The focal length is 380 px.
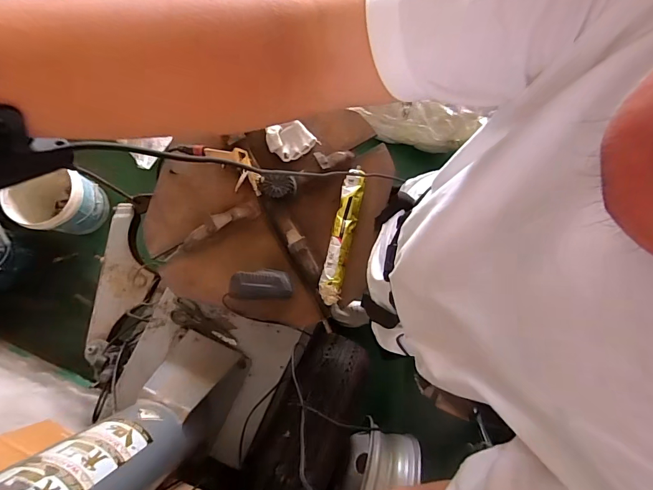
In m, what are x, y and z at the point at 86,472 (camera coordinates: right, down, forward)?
(-0.326, 0.309, 0.514)

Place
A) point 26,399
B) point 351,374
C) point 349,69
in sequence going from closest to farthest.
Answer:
1. point 349,69
2. point 351,374
3. point 26,399

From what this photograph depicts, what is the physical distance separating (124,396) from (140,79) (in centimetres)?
104.3

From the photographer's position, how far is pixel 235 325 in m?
1.049

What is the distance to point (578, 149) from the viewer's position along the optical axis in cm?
23.3

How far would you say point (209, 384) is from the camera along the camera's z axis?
883mm

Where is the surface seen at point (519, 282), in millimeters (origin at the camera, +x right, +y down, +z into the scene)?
(149, 29, 292)

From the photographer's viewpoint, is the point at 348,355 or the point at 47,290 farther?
the point at 47,290

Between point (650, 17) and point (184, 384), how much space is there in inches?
36.69

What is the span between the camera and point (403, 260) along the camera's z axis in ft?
1.576

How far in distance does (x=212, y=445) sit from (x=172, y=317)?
1.166 ft

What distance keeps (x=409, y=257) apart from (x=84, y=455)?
0.533 m

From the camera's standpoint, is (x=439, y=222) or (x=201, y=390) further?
(x=201, y=390)

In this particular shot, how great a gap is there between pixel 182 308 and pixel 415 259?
0.803 meters

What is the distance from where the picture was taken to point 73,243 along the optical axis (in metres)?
1.583

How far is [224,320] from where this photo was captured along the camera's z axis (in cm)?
105.2

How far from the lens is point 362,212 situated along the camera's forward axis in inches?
35.70

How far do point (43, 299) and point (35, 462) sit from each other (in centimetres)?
162.2

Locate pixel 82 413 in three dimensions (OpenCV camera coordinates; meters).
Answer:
(-0.830, 0.571, 1.289)

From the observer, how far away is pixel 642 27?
0.187m

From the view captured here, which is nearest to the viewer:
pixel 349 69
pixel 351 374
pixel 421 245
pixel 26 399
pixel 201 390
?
pixel 349 69

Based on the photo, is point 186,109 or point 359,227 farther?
point 359,227

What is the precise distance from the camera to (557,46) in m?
0.218
